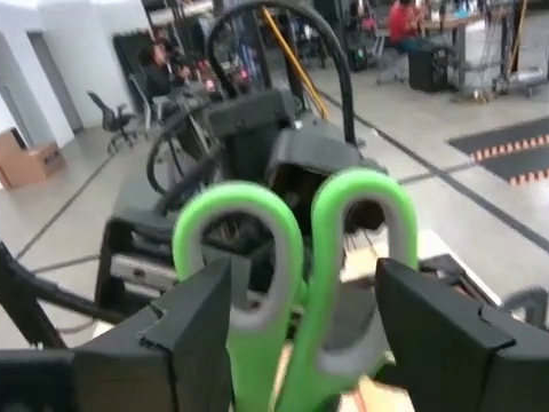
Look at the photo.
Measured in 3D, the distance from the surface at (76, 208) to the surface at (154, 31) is 2.940 meters.
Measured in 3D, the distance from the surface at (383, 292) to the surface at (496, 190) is 2.935 meters.
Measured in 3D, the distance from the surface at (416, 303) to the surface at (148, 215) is 0.148 meters.
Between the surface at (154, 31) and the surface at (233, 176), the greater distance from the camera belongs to the surface at (154, 31).
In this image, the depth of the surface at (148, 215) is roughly 0.192 meters.
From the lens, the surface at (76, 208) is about 3.976 meters away.
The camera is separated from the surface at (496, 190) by 2.600 meters.
